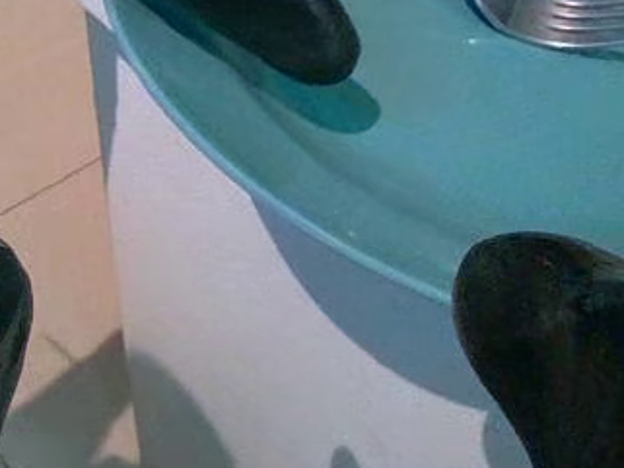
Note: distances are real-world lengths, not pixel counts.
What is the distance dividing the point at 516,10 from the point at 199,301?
0.254 m

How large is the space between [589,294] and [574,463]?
18mm

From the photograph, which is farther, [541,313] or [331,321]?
[331,321]

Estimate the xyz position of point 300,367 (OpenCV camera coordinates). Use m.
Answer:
(-0.006, 0.059, 0.358)

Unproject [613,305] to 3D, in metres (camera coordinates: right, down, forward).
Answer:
(0.029, 0.007, 0.082)

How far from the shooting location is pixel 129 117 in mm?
355

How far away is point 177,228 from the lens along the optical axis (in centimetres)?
38.5

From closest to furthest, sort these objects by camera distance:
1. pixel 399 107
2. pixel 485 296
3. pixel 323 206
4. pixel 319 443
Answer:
pixel 485 296, pixel 323 206, pixel 399 107, pixel 319 443

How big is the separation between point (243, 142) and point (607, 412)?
100 millimetres

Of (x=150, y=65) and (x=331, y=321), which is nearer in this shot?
(x=150, y=65)

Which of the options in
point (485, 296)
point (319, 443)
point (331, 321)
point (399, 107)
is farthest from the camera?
point (319, 443)

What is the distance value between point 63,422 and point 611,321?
89.4 cm

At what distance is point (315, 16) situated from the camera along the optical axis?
16.4 cm

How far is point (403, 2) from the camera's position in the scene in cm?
21.5

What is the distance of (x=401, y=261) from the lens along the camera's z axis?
5.65 inches

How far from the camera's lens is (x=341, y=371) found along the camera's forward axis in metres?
0.325

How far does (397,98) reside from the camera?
0.194 m

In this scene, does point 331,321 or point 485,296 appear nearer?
point 485,296

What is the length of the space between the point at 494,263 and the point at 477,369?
0.047 feet

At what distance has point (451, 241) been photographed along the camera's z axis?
158 mm

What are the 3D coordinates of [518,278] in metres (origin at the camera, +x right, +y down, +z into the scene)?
(0.023, 0.005, 0.097)

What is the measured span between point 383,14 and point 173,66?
0.066 m

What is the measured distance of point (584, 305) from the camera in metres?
0.084
